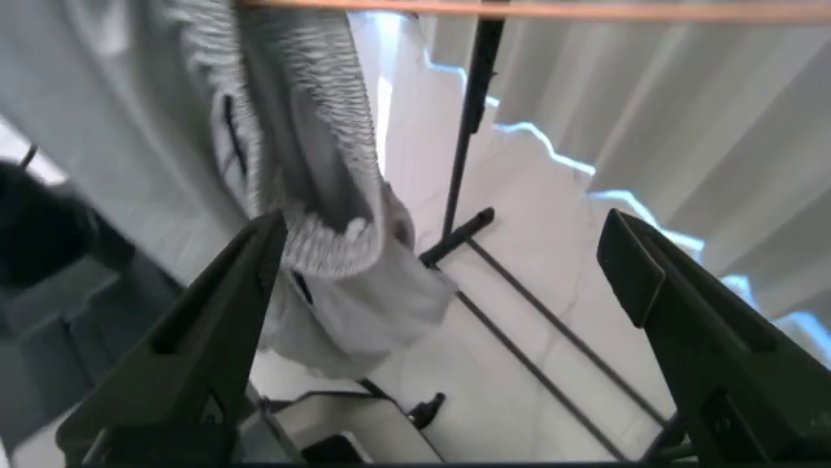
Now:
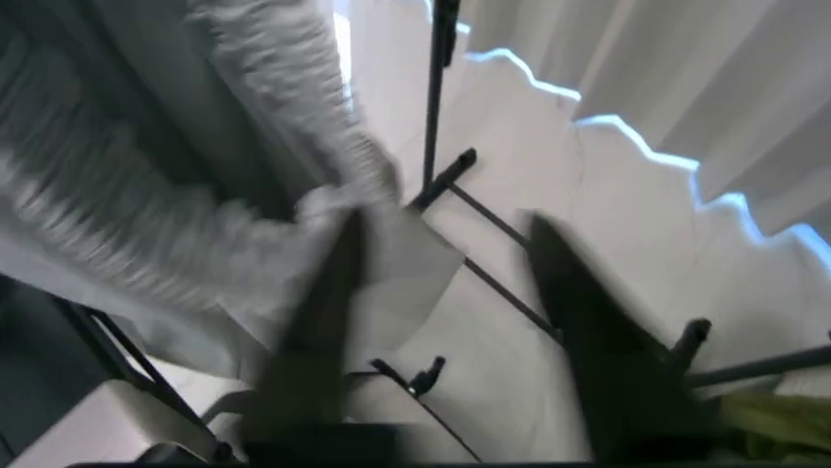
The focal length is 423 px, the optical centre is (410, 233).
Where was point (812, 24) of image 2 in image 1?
[800, 129]
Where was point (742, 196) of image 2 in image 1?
[745, 280]
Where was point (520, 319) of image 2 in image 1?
[520, 371]
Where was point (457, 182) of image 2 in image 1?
[474, 237]
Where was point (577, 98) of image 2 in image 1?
[591, 172]
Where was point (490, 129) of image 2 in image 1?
[510, 192]
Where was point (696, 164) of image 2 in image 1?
[701, 244]
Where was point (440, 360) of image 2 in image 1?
[441, 396]
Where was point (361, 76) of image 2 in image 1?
[398, 134]
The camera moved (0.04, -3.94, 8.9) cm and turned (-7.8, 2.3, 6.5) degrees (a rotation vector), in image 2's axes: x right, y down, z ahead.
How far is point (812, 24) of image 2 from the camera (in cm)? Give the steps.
In image 1: (800, 129)
Lens distortion: too large to triangulate
Depth ≈ 80.4 cm
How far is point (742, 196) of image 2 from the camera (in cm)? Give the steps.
In image 1: (745, 280)
Lens distortion: small
Without the rotation = (745, 280) rotated by (7.8, -2.3, -6.5) degrees = (718, 186)
Shift in x = 718 - 742 = -24 px
Pixels from centre = 718 - 410 = 308 px
Depth = (focal length × move right - pixels from centre × move ahead) / shift = (423 × 0.04 - 308 × 8.9) / (-24) = (16.92 - 2741.2) / (-24) = -2724.28 / (-24) = 113.5 cm
